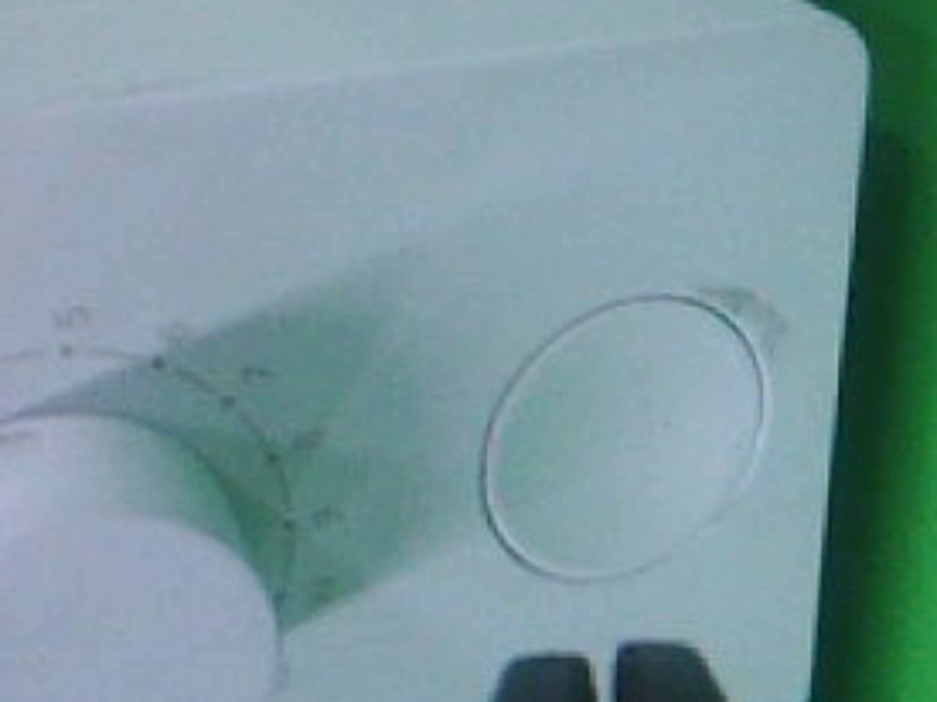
Input: Give your best guess for how wide the round button is. Tell me briefly.
Output: The breadth of the round button is about 34 millimetres.
Input: camera to the round button distance pls
Tell me briefly.
Output: The round button sits 179 millimetres from the camera.
